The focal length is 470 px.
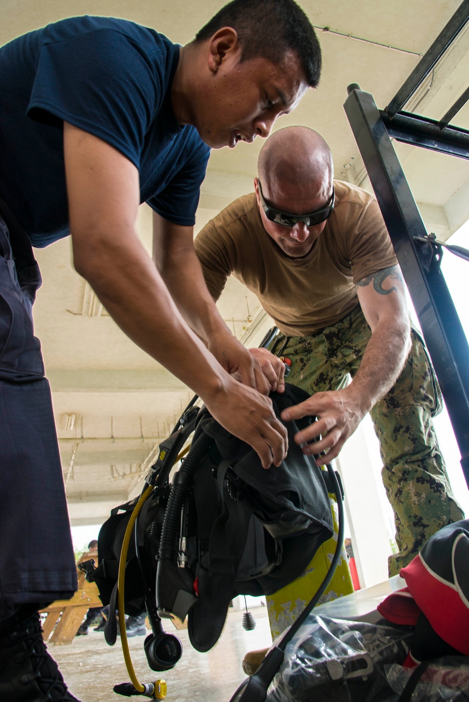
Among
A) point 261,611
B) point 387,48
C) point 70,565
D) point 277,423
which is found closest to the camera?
point 70,565

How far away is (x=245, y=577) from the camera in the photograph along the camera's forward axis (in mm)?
1090

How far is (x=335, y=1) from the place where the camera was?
3.25 m

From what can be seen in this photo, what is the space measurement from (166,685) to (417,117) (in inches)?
74.5

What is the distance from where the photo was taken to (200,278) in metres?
1.50

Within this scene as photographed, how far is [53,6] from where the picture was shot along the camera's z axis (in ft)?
10.4

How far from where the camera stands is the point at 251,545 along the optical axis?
3.64 feet

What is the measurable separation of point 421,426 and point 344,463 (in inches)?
157

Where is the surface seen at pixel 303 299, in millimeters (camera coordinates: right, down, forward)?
(286, -214, 1975)

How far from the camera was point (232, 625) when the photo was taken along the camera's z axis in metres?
3.98

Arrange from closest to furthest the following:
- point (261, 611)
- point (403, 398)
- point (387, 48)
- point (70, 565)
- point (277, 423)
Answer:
point (70, 565) → point (277, 423) → point (403, 398) → point (387, 48) → point (261, 611)

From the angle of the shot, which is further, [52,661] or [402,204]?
[402,204]

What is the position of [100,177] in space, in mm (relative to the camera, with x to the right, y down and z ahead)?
(-216, -278, 763)

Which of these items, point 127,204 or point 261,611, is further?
point 261,611

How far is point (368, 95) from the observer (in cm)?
117

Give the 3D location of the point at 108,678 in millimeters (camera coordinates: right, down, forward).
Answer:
(-507, 1318, 1910)

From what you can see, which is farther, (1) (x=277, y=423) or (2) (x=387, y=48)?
(2) (x=387, y=48)

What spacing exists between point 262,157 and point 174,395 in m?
8.09

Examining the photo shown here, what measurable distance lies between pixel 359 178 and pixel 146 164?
13.0 feet

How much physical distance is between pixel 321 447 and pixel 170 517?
381 mm

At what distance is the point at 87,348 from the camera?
24.7ft

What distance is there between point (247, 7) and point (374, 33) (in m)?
3.05

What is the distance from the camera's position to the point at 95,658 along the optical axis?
2.65 meters
